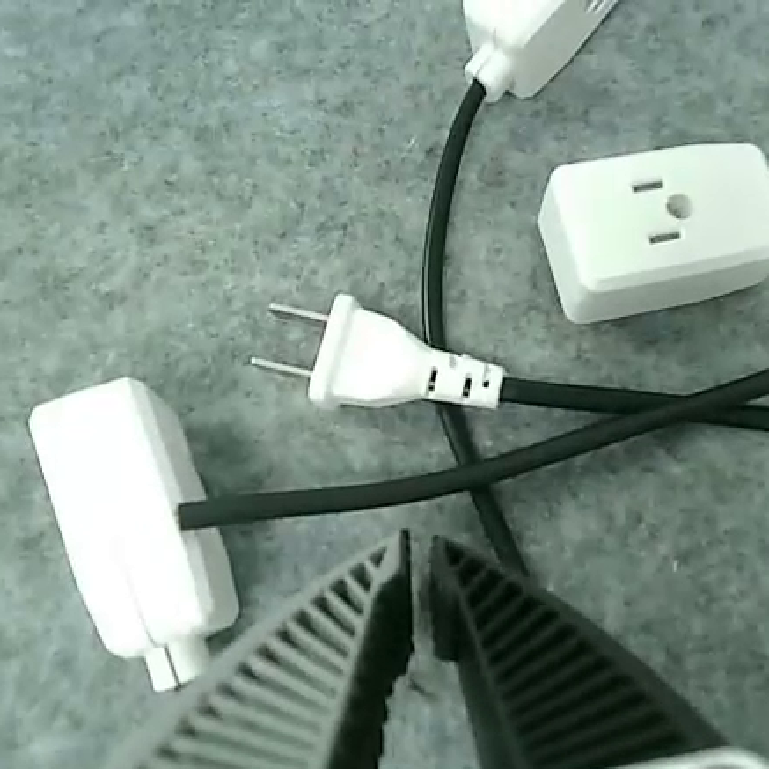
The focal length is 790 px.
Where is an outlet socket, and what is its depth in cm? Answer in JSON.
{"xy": [664, 229], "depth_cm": 16.5}
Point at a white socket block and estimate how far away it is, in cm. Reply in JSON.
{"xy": [118, 521], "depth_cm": 14.3}
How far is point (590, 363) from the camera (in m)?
0.179
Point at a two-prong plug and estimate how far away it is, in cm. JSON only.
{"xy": [372, 363], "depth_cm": 16.6}
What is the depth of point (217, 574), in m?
0.151
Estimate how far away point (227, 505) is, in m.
0.146
